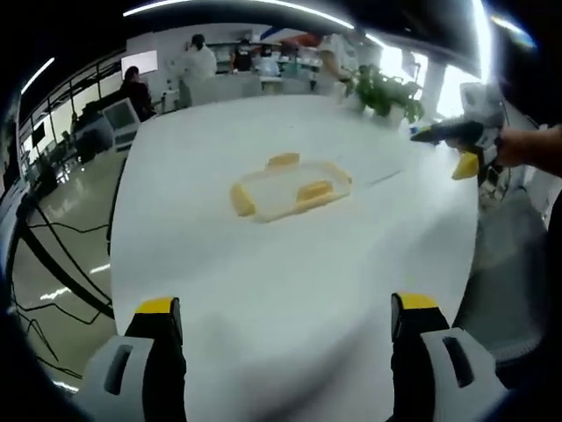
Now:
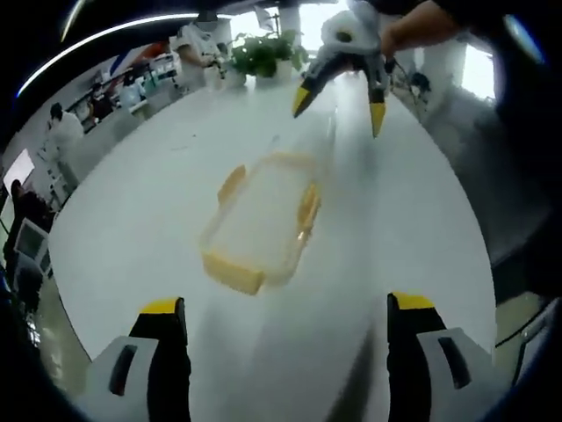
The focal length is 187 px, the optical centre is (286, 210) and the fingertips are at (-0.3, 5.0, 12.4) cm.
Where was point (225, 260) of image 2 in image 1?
[243, 192]
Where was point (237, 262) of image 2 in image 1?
[247, 195]
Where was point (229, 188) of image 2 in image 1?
[280, 161]
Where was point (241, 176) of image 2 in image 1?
[294, 161]
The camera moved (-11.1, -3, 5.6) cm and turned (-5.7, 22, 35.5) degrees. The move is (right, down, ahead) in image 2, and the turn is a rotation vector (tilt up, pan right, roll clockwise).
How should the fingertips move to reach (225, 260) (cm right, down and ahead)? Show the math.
In image 1: (243, 192)
Lens distortion: small
With the camera's turn undone = (243, 192) rotated by (5.7, -22, -35.5) degrees = (150, 228)
Shift in x = 150 - 225 = -75 px
Pixels from centre = 150 - 286 = -136 px
Depth = (focal length · move right - pixels from centre · move ahead) / shift = (187 · (-11.1) - (-136) · 5.6) / (-75) = (-2075.7 - (-761.6)) / (-75) = -1314.1 / (-75) = 17.5 cm
Right of the camera ≈ -6.1 cm
Down from the camera ≈ 5.0 cm
Offset = (right, down, depth) - fingertips = (-6.1, 5.0, 17.5) - (-0.3, 5.0, 12.4) = (-5.8, 0.0, 5.1) cm
Between the fingers? no
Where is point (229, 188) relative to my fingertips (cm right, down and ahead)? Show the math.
In image 1: (280, 161)
Lens distortion: small
With the camera's turn undone = (280, 161) rotated by (5.7, -22, -35.5) degrees = (167, 173)
Shift in x = 167 - 229 = -62 px
Pixels from centre = 167 - 286 = -119 px
Depth = (focal length · move right - pixels from centre · move ahead) / shift = (187 · (-11.1) - (-119) · 5.6) / (-62) = (-2075.7 - (-666.4)) / (-62) = -1409.3 / (-62) = 22.7 cm
Right of the camera ≈ -7.1 cm
Down from the camera ≈ -2.8 cm
Offset = (right, down, depth) - fingertips = (-7.1, -2.8, 22.7) - (-0.3, 5.0, 12.4) = (-6.8, -7.8, 10.3) cm
Between the fingers? no
